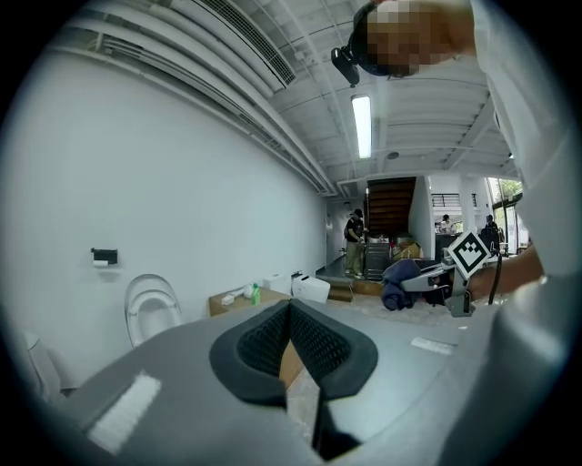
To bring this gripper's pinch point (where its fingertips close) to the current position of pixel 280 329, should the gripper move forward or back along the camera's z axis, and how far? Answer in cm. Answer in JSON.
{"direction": "back", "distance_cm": 2.4}

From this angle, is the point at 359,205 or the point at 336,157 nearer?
the point at 336,157

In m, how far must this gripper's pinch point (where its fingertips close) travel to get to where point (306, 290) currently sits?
2.23

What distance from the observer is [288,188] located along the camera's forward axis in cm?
230.5

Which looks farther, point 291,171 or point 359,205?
point 359,205

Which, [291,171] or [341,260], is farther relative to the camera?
[341,260]

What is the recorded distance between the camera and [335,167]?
280.8 centimetres

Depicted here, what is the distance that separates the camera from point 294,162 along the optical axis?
2.20m

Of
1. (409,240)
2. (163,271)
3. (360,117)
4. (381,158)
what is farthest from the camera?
(409,240)

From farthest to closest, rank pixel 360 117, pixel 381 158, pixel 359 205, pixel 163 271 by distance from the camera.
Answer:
1. pixel 359 205
2. pixel 381 158
3. pixel 360 117
4. pixel 163 271

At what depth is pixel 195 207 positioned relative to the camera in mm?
1009

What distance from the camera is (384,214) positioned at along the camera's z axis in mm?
3655

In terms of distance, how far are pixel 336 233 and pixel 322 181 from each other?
80.65 inches

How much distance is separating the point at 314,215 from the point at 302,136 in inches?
71.67

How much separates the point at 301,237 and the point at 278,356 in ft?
8.60

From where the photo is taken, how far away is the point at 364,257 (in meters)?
2.97

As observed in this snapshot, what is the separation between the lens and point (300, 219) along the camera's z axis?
2.66 meters

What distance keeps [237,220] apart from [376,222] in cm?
415.7

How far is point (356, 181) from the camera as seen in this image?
288.6 centimetres

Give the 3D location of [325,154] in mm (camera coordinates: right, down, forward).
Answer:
(684, -1492, 2362)

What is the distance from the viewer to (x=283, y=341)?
8.7cm

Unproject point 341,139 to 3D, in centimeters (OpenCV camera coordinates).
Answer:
(85.3, -151.6, 191.0)

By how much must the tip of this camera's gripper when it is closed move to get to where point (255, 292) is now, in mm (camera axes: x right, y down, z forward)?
(-255, 395, 854)

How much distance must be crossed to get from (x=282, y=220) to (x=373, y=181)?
2631 millimetres

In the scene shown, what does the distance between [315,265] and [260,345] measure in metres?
3.39

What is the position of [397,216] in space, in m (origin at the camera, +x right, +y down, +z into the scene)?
(3.243, -0.494, 3.462)

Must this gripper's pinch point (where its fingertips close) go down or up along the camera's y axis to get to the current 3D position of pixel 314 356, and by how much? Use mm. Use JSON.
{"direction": "down", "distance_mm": 25}
